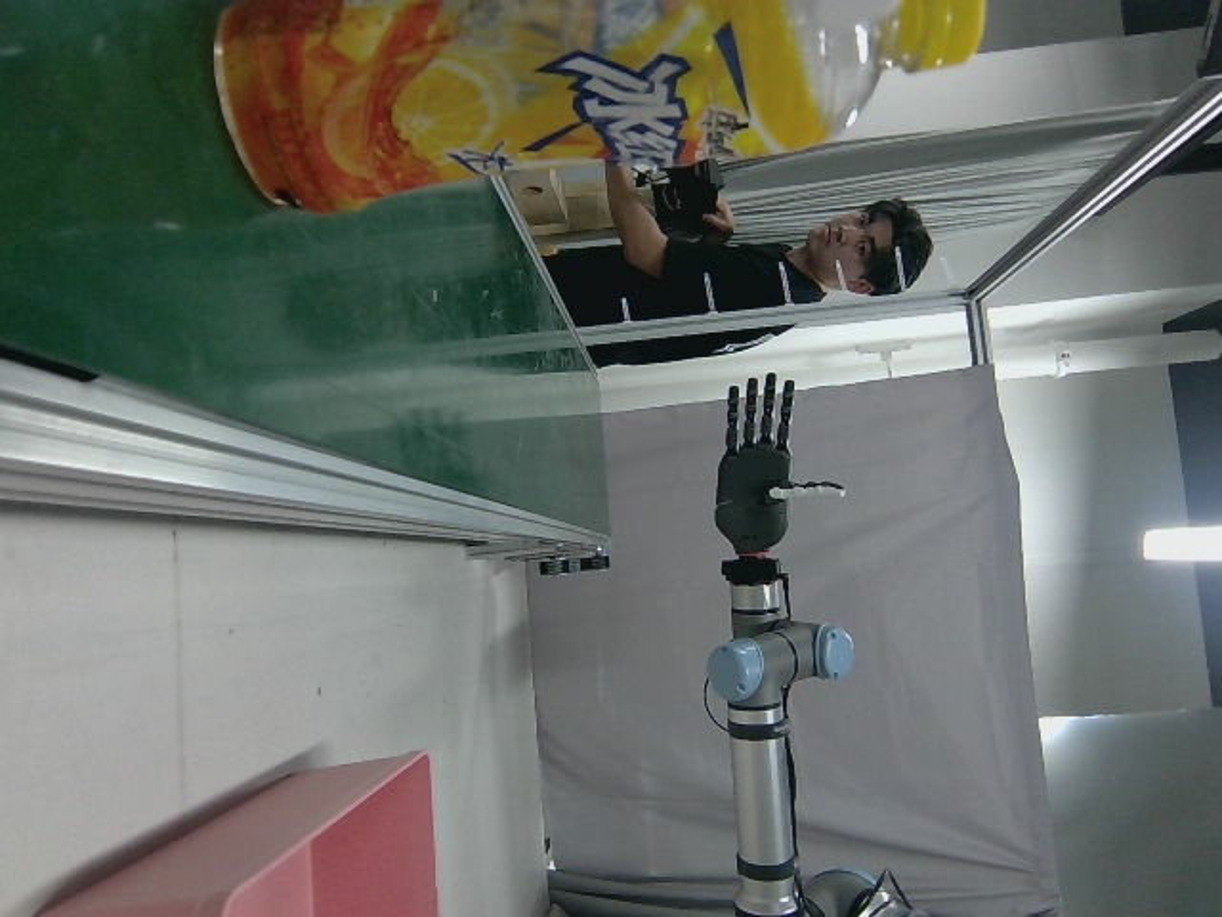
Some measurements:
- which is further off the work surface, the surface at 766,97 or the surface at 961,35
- the surface at 961,35
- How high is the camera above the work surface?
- roughly 12.1 cm
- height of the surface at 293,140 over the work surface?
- roughly 1.9 cm
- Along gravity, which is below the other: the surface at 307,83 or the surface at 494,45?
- the surface at 307,83
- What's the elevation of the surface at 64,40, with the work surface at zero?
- roughly 0.0 cm
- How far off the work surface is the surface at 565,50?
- roughly 9.9 cm
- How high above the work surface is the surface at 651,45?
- roughly 12.3 cm
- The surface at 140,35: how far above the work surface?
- roughly 0.0 cm
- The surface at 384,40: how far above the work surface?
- roughly 4.9 cm
